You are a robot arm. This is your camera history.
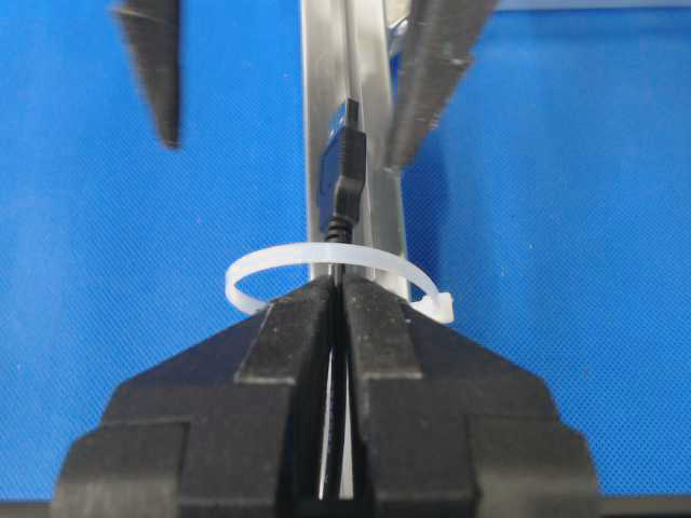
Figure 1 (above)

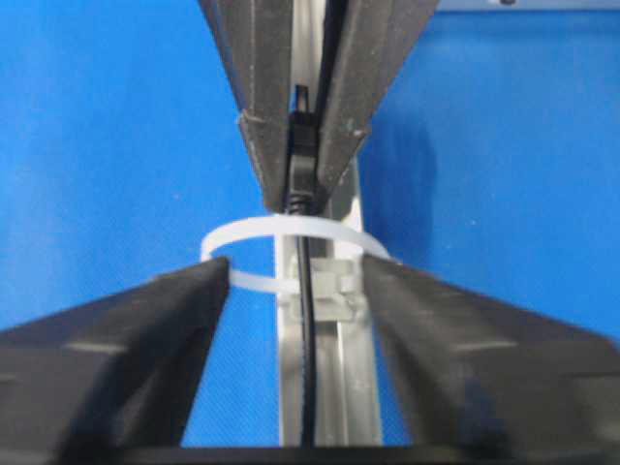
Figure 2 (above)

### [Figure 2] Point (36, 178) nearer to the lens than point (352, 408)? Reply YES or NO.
NO.

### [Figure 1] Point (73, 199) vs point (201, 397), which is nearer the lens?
Point (201, 397).

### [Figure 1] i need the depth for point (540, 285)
~23 cm.

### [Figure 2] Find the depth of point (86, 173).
~25 cm.

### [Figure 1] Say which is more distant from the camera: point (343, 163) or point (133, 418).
Point (343, 163).

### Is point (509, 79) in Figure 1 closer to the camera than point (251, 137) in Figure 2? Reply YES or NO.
NO.

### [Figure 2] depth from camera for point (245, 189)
~24 cm.

